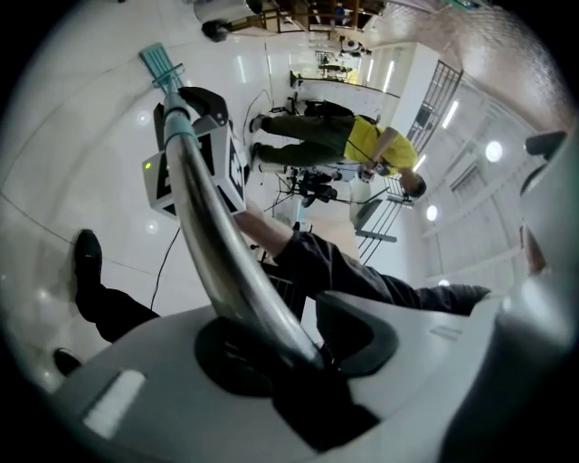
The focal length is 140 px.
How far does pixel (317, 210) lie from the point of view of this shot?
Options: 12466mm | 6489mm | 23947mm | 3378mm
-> 3378mm
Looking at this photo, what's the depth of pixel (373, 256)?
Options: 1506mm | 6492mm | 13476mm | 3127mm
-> 3127mm
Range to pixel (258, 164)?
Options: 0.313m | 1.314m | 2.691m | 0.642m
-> 1.314m
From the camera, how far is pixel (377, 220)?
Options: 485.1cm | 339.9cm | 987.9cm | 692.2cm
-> 339.9cm
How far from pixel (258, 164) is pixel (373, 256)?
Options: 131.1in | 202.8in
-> 131.1in
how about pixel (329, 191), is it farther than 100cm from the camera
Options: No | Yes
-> Yes
